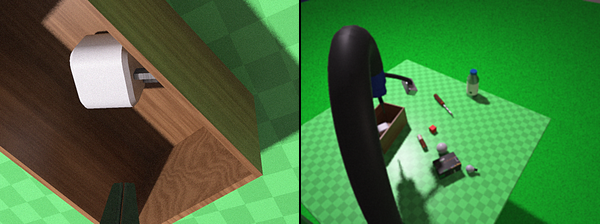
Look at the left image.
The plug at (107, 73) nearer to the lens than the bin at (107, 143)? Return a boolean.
true
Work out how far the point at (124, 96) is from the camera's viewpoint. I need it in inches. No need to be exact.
9 in
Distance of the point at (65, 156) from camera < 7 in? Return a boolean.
false
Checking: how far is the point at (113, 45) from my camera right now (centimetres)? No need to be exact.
22 cm
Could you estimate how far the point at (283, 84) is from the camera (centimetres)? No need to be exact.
25 cm
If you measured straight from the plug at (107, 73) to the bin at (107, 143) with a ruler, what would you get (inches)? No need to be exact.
3 in
